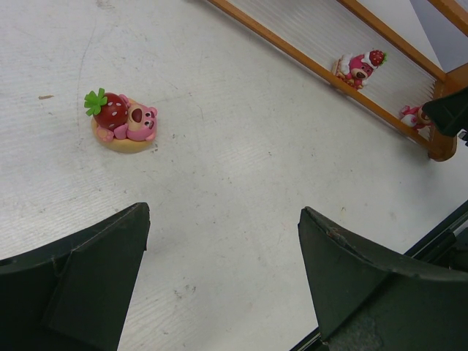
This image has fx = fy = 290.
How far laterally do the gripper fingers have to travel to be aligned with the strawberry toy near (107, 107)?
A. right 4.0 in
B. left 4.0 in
B. left 4.0 in
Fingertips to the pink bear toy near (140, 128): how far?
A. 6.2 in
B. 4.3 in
A. 6.2 in
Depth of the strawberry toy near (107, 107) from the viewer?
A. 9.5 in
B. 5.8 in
A. 9.5 in
